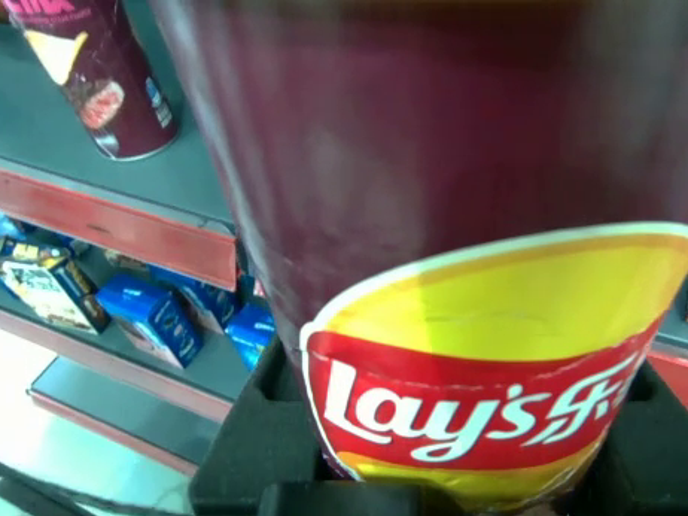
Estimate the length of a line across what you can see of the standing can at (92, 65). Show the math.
Actual size ≈ 6.2 cm
Opposite edges: (61, 88), (135, 36)
Size in the image = sqrt((135 - 61)^2 + (88 - 36)^2) = 90 px
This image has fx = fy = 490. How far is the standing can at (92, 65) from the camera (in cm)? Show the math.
Depth = focal length * actual size / size in the image = 490 * 6.2 / 90 = 33.8 cm
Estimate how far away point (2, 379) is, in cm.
120.8
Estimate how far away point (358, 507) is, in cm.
6.6
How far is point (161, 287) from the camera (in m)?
0.67
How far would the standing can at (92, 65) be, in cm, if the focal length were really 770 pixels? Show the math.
Depth = focal length * actual size / size in the image = 770 * 6.2 / 90 = 53.0 cm
